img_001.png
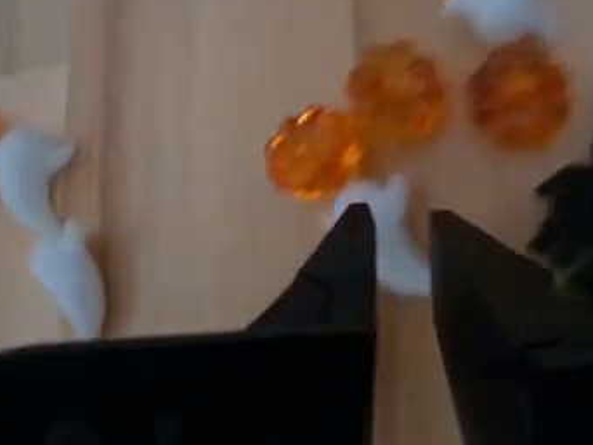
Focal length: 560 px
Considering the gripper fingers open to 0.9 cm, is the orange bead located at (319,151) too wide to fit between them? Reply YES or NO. YES
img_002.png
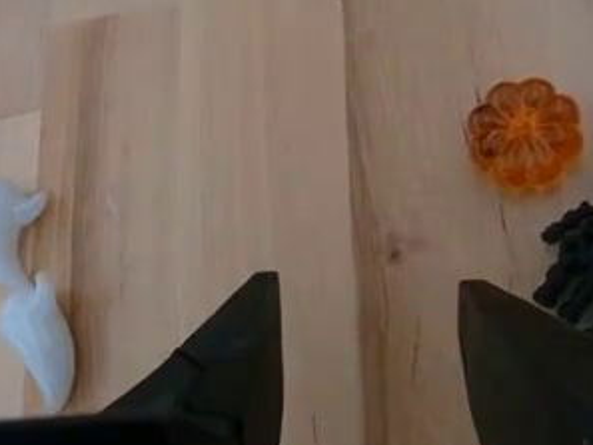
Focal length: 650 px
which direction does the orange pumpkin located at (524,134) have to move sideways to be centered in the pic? Left
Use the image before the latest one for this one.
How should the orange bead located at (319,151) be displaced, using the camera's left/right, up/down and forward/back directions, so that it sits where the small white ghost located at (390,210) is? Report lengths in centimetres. 1.6 cm to the right; 1.3 cm down; 0.3 cm back
